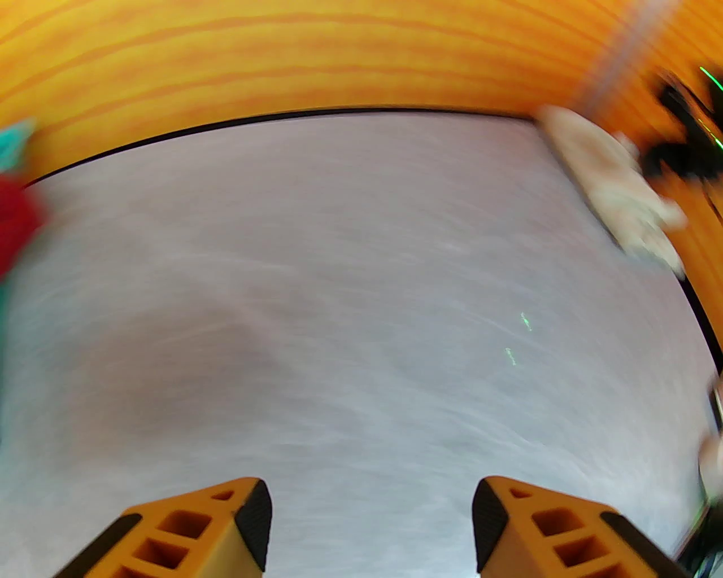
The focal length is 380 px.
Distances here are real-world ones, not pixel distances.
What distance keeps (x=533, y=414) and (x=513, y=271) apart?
0.501ft

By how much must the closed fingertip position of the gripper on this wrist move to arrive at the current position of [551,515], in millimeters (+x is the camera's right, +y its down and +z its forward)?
(48, 3, -26)

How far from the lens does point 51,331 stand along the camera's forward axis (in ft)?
0.79

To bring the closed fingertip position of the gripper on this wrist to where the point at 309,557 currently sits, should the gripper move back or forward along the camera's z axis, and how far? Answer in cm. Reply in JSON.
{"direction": "forward", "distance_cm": 12.3}

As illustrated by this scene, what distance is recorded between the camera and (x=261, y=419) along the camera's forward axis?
0.26 m

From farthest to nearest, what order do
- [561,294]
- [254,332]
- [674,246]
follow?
[674,246] → [561,294] → [254,332]

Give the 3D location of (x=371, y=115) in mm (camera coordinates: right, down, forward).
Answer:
(17, -243, 455)

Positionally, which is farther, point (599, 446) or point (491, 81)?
point (491, 81)

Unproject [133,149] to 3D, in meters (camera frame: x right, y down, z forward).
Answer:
(-0.261, -0.173, 0.349)

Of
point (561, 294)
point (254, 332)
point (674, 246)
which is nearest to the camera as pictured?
point (254, 332)

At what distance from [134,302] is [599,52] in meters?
0.83

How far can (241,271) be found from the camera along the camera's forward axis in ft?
1.01

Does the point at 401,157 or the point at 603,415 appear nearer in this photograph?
the point at 603,415

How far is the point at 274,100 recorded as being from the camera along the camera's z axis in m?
0.42

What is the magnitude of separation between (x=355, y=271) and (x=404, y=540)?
227 mm

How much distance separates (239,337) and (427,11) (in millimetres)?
441

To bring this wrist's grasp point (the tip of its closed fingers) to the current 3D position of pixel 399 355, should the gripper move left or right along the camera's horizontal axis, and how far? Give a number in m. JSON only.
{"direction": "right", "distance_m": 0.037}

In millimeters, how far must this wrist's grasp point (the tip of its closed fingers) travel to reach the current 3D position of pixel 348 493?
178

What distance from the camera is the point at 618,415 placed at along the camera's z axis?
31.9 cm

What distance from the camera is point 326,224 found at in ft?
1.15

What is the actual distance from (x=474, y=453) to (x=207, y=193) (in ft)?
1.11

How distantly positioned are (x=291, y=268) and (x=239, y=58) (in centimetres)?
26.2

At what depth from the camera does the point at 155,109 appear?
1.148 feet

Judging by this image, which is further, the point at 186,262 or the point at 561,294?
the point at 561,294

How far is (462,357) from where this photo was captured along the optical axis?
31.5 centimetres

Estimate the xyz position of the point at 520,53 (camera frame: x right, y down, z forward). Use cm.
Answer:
(26.0, -39.6, 46.3)

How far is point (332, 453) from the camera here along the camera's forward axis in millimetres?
256
